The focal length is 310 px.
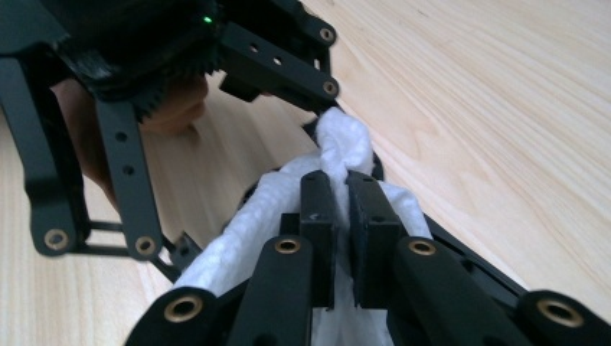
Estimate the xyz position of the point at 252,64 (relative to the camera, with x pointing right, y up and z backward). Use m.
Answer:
(-0.019, 0.039, -0.112)

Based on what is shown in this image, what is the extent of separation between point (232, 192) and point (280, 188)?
0.09 m

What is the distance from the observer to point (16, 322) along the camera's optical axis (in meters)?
0.13

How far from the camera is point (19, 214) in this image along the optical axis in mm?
164

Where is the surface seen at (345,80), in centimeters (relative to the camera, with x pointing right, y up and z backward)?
(2.8, 6.5, -22.0)

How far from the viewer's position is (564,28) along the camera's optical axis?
0.819 ft

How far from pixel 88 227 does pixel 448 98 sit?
0.676ft

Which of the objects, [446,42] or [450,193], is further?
[446,42]

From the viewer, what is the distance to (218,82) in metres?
0.22

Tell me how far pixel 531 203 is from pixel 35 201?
20.2 cm

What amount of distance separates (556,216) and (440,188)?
2.21 inches

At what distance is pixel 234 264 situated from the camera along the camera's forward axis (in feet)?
0.24

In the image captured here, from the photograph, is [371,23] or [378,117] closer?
[378,117]

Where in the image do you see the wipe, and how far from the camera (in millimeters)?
[343, 142], 93 millimeters

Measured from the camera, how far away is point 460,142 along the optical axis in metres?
0.18

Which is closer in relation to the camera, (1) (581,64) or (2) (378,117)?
(2) (378,117)

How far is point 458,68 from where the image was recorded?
0.22m

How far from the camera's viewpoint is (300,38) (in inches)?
4.93
